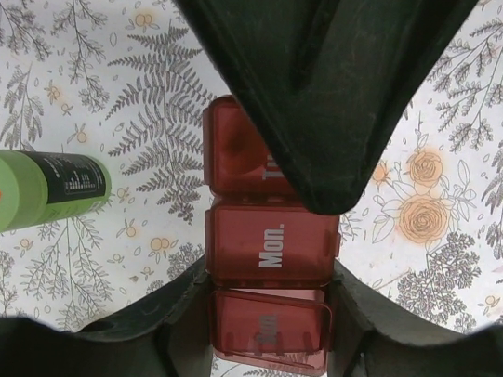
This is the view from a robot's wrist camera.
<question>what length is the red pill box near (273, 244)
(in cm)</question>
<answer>approx. 4.0 cm</answer>
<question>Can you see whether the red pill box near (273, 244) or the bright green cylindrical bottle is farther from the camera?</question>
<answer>the bright green cylindrical bottle</answer>
